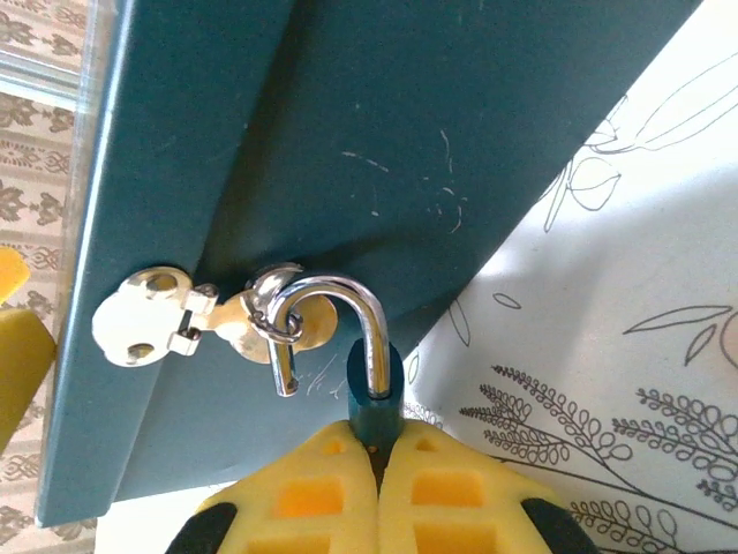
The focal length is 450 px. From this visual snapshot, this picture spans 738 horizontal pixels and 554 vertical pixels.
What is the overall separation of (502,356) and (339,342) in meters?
0.035

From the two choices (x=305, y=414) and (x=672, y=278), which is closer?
(x=672, y=278)

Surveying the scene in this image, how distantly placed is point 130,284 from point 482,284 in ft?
0.223

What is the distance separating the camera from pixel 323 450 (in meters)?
0.080

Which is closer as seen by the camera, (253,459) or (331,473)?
(331,473)

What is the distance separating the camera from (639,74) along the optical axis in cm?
7.5

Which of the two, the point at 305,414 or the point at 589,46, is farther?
the point at 305,414

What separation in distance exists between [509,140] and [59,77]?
779 millimetres

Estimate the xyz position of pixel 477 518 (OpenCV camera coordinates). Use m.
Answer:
(0.014, 0.032, 0.059)

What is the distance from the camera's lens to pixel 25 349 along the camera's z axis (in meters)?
0.110

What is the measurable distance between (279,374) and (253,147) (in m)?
0.042

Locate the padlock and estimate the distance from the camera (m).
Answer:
[375, 406], 0.081 m

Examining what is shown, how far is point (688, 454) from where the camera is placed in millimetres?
64

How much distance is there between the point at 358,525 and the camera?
0.057 m

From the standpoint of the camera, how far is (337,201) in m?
0.073

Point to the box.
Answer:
(347, 139)

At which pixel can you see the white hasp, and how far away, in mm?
(151, 329), 72 mm

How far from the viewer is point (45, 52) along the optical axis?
60.2 cm

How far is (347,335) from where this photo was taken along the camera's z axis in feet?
0.324

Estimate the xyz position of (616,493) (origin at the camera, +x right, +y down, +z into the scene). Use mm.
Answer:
(39, 35, 72)
